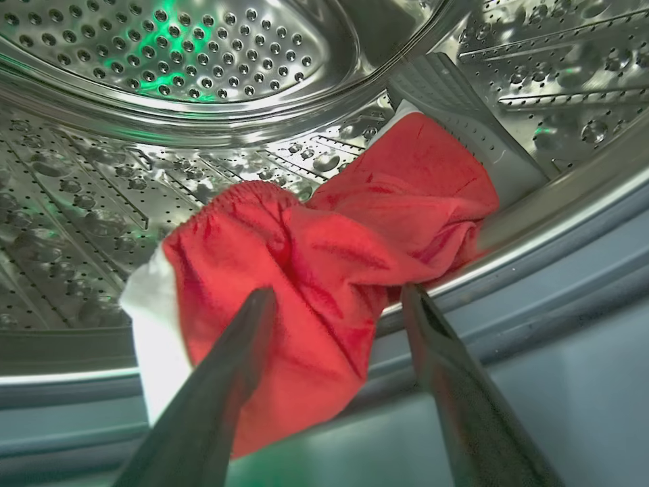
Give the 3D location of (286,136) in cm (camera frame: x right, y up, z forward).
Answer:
(-3.9, 10.9, 34.0)

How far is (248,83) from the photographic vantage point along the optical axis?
31.6 centimetres

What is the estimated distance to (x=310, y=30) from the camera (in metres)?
0.306

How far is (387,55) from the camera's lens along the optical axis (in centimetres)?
31.5

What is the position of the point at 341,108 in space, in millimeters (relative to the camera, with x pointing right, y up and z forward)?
(16, 138, 336)

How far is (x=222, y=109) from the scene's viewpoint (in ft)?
1.036

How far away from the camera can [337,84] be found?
13.14 inches

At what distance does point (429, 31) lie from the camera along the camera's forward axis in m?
0.289

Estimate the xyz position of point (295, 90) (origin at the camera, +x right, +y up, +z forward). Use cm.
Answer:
(-3.0, 15.4, 33.3)

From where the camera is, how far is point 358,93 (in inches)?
13.01

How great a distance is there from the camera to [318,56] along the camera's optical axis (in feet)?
1.050

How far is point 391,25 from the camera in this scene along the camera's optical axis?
0.970 feet
